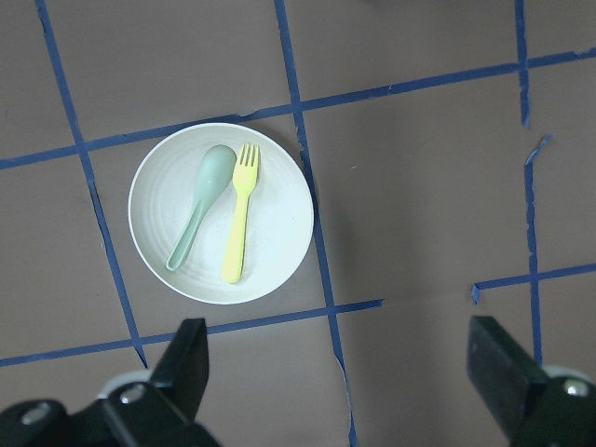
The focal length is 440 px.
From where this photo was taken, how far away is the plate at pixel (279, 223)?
That's 491 millimetres.
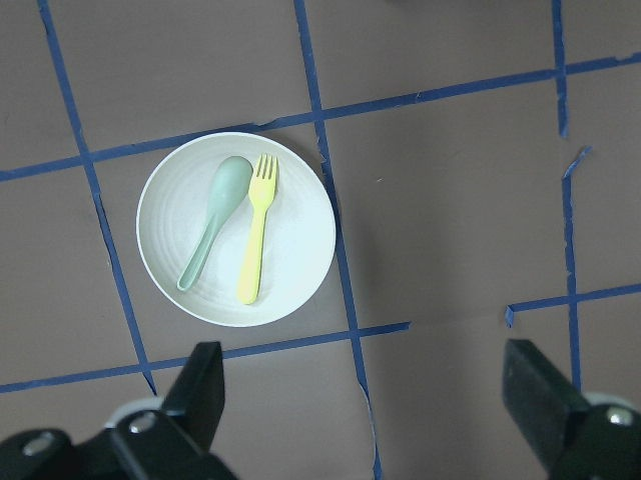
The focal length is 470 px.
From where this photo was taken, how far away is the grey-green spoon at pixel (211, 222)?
That's 477 millimetres.
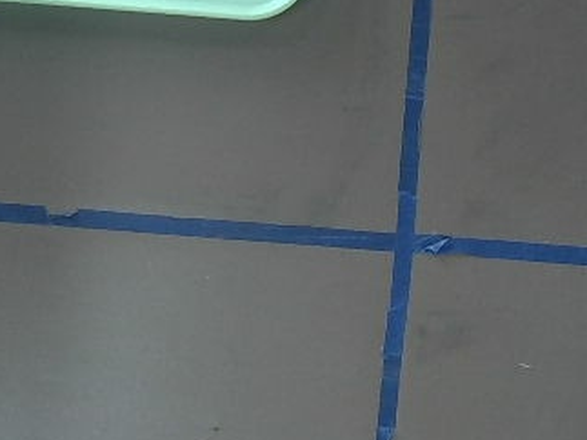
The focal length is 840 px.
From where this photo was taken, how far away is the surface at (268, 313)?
That's 450 millimetres.
